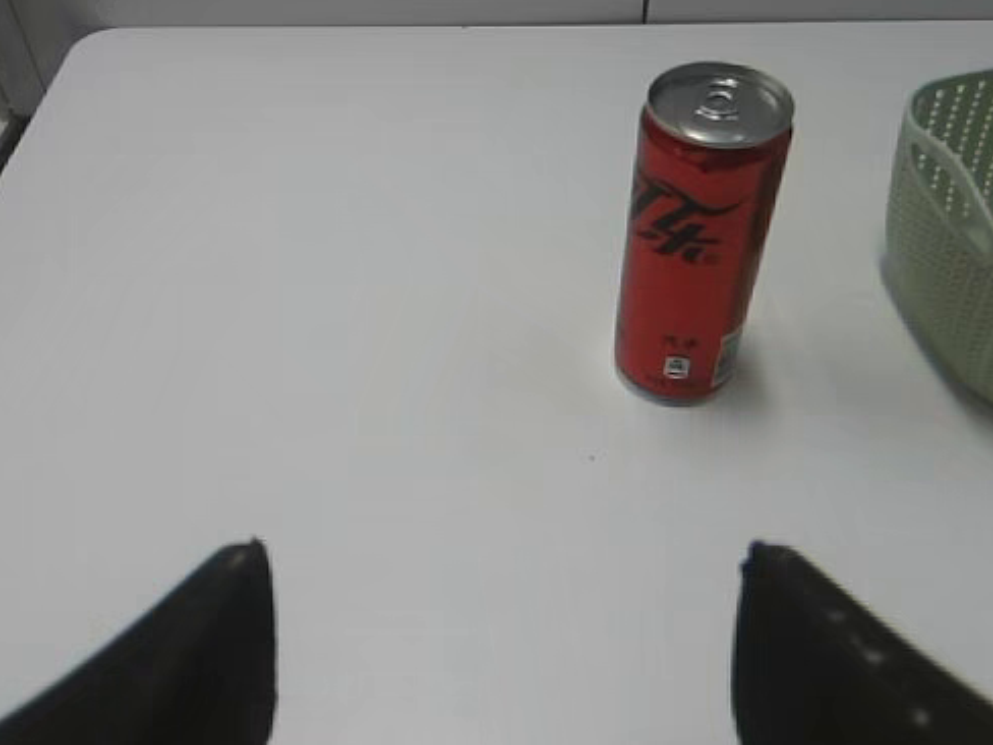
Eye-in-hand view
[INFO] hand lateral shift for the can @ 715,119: Right: 79 mm
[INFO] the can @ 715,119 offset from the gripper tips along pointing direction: 257 mm
